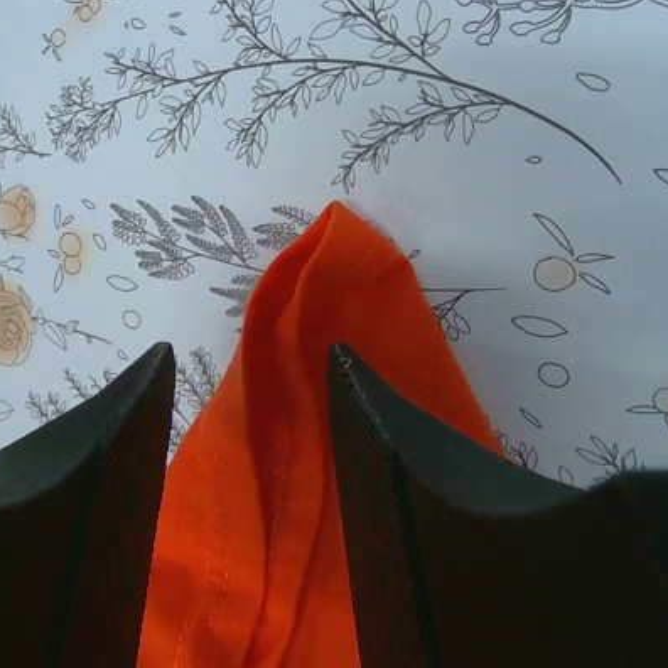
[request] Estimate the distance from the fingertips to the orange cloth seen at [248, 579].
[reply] Looks like 6.9 cm.
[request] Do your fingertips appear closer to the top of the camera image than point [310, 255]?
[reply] No.
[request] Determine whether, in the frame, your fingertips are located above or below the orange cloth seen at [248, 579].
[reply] In the frame, the fingertips are above the orange cloth seen at [248, 579].
